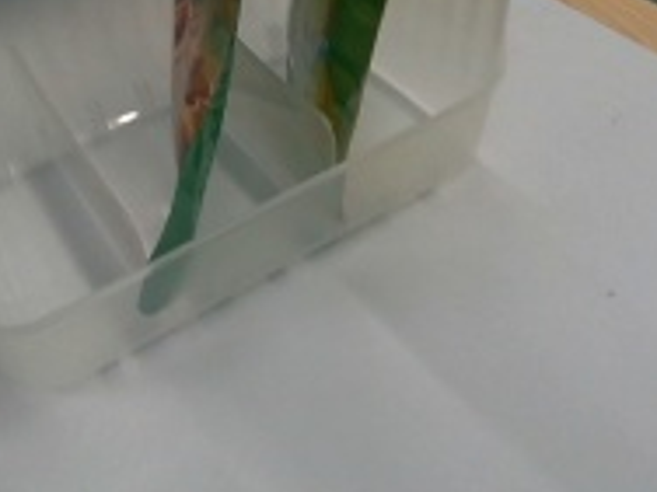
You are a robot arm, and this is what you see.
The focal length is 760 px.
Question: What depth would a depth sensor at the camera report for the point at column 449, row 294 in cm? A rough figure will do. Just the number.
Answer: 29

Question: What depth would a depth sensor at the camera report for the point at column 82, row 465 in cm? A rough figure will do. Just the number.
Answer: 25

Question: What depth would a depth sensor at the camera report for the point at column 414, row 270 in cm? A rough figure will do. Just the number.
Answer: 30

